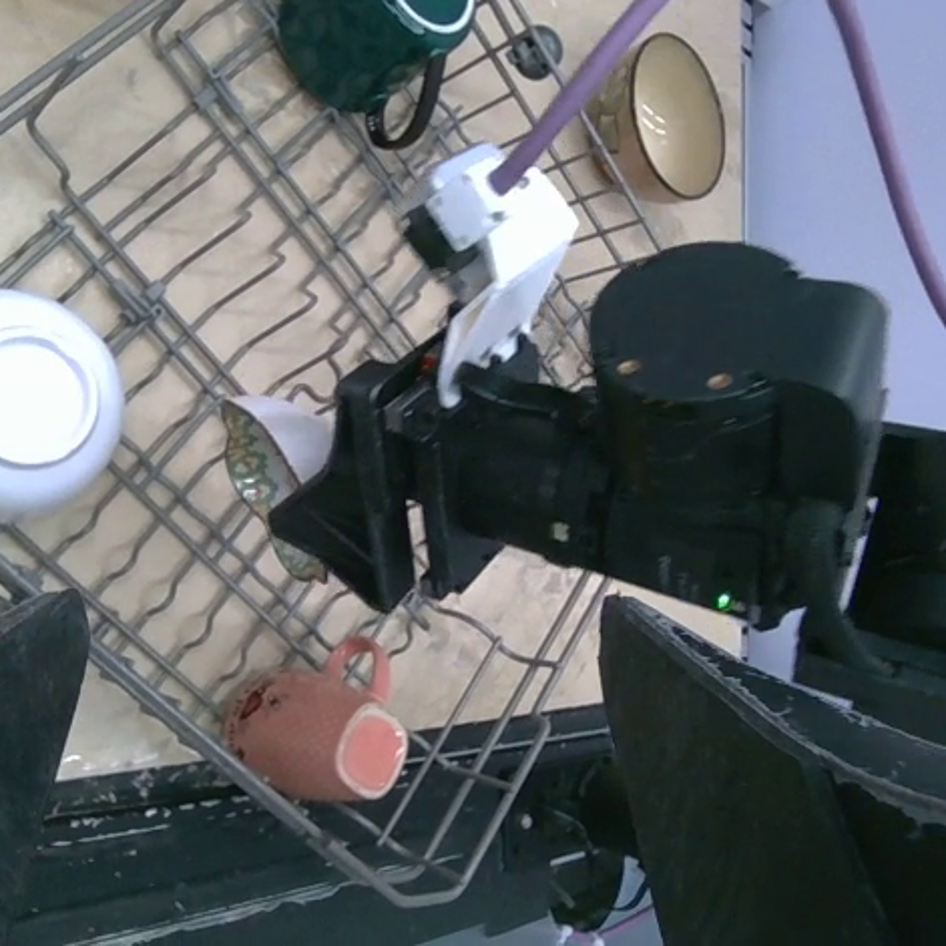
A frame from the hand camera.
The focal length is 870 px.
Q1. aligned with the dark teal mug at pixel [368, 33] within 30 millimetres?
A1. no

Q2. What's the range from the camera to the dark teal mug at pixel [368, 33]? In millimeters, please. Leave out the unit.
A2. 475

